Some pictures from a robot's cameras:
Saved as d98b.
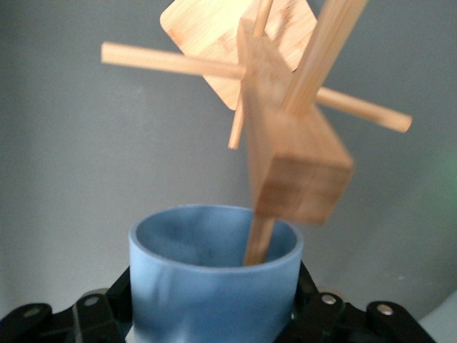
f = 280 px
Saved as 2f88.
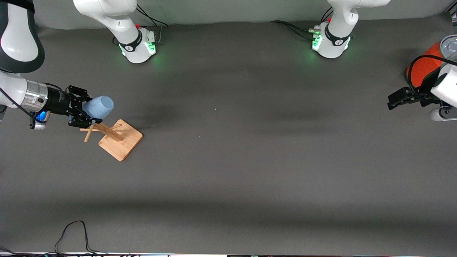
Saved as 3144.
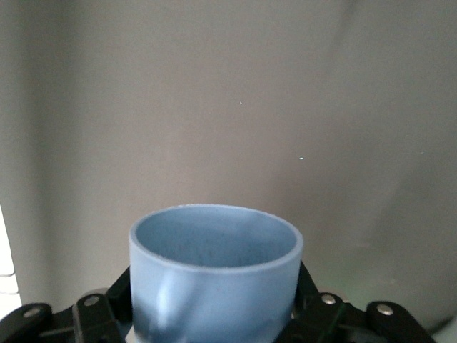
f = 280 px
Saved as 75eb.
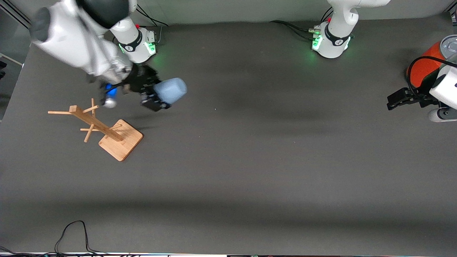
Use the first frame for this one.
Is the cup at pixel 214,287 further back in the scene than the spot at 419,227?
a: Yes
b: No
b: No
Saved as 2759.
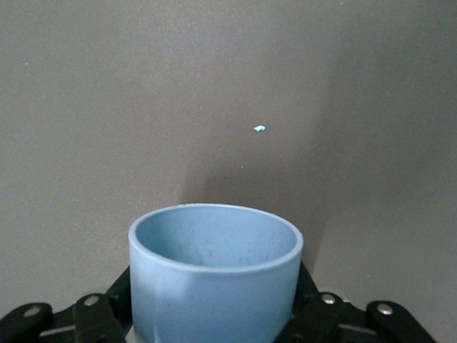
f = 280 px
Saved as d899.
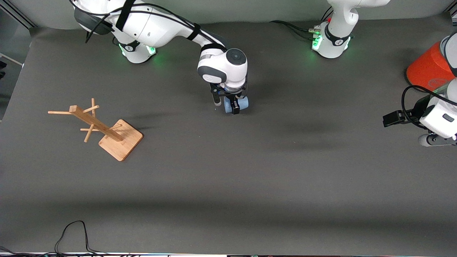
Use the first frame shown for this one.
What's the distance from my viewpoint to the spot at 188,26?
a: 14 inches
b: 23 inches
a: 14 inches
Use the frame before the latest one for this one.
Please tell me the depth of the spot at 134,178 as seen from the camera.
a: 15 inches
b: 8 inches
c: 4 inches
b: 8 inches
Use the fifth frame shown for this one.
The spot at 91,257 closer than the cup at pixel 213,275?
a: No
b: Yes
a: No
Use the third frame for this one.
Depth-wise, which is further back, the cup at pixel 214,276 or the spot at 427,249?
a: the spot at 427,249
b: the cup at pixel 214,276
a: the spot at 427,249
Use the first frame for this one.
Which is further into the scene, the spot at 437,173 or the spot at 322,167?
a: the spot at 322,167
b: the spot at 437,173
b: the spot at 437,173
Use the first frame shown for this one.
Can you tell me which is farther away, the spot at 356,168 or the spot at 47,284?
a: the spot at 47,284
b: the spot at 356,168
a: the spot at 47,284
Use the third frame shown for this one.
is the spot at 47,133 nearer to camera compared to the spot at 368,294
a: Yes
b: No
a: Yes
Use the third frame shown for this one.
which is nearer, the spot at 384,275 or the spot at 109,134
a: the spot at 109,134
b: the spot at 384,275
a: the spot at 109,134
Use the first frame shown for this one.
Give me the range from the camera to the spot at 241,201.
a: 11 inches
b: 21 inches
b: 21 inches
